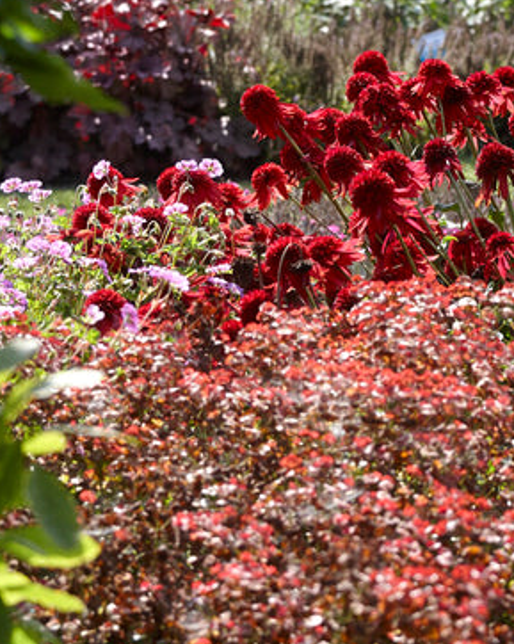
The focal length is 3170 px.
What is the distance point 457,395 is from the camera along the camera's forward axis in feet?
17.4

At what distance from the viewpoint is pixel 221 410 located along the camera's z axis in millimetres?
5832

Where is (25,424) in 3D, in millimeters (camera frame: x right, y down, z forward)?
(-417, 184, 5739)

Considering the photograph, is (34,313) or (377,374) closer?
(377,374)

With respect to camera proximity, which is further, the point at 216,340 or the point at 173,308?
the point at 173,308

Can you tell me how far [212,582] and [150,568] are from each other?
386mm

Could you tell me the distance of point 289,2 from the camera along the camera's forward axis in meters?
17.0

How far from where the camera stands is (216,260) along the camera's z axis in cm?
917

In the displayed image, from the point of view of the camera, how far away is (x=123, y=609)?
4.90 metres

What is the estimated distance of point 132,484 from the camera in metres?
5.40

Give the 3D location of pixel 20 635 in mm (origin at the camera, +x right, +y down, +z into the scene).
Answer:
(-290, 385, 3909)

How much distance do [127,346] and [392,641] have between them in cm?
179

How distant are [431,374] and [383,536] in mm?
840

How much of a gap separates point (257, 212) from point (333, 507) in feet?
16.0

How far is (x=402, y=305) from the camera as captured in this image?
257 inches

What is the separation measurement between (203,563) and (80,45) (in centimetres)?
990

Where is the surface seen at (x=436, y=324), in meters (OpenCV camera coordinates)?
(0.36, 0.01, 6.31)

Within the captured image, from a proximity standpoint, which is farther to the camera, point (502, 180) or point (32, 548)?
point (502, 180)

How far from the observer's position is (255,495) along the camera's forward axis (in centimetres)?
544

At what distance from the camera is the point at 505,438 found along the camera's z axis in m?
5.83

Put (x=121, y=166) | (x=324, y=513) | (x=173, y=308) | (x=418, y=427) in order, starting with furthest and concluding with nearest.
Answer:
(x=121, y=166)
(x=173, y=308)
(x=418, y=427)
(x=324, y=513)

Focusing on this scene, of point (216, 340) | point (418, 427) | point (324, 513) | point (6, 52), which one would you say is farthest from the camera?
point (216, 340)

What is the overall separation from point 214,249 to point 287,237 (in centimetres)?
68
